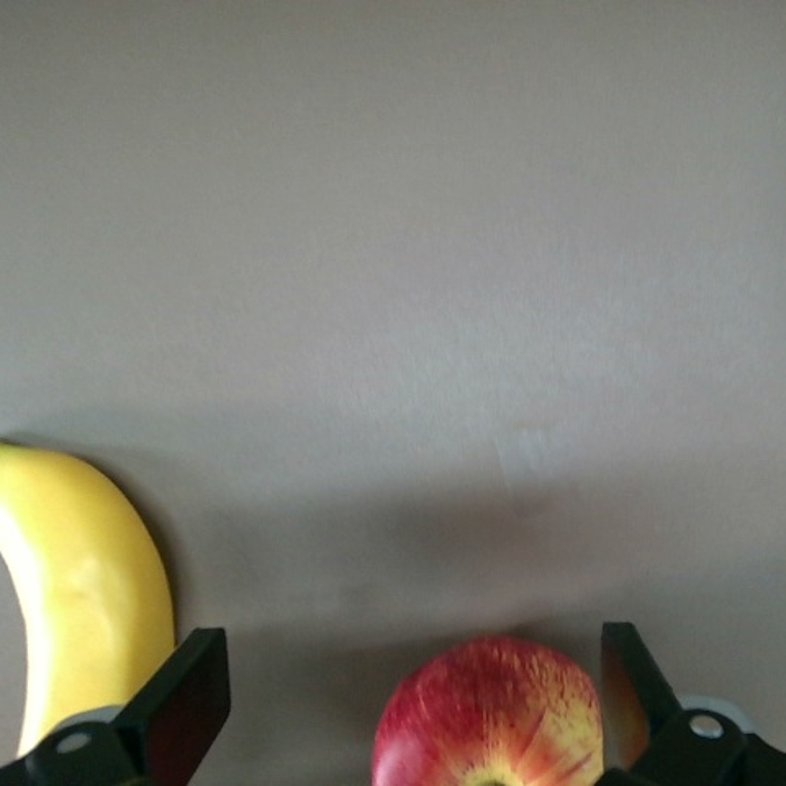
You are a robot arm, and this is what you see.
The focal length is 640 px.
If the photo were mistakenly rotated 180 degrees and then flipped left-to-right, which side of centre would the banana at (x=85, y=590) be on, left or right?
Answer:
left
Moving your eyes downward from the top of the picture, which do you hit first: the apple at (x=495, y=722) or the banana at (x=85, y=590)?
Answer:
the banana
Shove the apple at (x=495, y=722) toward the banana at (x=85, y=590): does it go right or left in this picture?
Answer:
left
